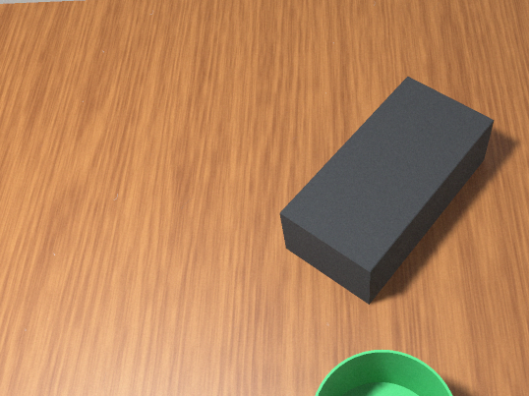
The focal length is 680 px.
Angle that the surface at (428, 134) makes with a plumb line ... 90°
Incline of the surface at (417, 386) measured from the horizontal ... 88°
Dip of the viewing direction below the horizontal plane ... 56°
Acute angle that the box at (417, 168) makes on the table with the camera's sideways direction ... 49°
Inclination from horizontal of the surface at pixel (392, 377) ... 88°
